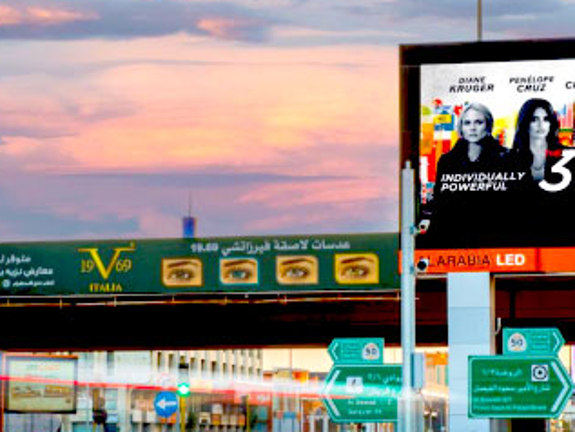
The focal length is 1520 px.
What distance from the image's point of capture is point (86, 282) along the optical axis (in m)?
52.7

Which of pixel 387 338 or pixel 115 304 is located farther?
pixel 387 338

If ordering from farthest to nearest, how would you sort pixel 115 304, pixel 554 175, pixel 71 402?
1. pixel 71 402
2. pixel 115 304
3. pixel 554 175

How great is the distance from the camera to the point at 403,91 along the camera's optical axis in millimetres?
46008

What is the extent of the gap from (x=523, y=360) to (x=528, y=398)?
3.33ft

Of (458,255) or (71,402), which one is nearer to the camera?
(458,255)

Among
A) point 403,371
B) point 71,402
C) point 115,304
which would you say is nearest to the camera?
point 403,371

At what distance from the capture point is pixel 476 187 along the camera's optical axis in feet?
149

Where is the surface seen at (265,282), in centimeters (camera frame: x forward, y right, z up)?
(5138, -74, -224)

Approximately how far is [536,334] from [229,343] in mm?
30104

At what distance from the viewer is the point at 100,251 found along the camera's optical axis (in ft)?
172

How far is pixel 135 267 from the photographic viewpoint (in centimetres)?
5212

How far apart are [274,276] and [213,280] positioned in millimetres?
2133

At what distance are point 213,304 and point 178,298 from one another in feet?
10.8

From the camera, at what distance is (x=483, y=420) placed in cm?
4537

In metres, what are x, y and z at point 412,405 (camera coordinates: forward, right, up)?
(38.34, 3.17, -4.80)

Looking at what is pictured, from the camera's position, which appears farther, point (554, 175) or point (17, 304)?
point (17, 304)

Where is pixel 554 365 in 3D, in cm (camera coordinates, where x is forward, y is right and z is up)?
(3869, 682, -383)

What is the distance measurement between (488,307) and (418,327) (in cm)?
1674

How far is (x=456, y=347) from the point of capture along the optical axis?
45667 mm

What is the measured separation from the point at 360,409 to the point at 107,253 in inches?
611

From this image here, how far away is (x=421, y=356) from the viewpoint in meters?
38.1

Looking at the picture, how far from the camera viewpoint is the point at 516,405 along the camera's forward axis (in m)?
39.1
